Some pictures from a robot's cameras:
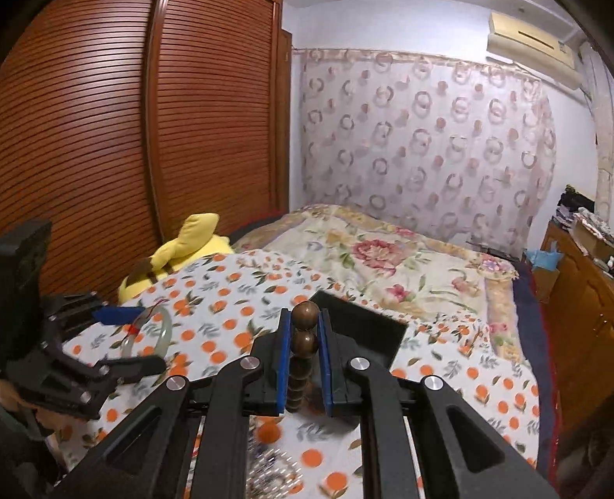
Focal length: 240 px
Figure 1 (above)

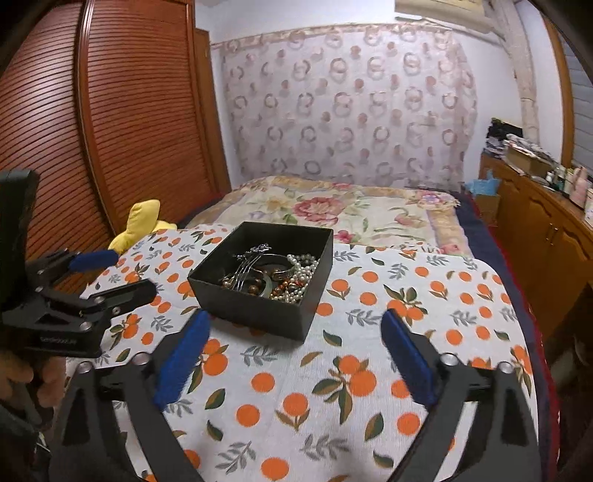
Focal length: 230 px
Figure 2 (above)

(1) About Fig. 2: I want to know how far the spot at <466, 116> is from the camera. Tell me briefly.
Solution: I'd say 126 cm.
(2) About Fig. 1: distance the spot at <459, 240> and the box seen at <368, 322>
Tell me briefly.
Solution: About 193 cm apart.
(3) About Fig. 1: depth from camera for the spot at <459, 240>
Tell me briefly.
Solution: 177 cm.
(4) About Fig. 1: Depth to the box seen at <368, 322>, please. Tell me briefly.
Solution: I'd estimate 29 cm.
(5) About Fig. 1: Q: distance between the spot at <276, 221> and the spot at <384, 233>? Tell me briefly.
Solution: About 60 cm, straight-line.
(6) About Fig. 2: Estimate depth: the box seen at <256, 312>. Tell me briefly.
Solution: 21 cm.
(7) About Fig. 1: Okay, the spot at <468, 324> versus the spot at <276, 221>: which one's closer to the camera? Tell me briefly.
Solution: The spot at <468, 324> is in front.
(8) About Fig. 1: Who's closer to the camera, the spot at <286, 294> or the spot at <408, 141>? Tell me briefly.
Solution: The spot at <286, 294> is closer to the camera.
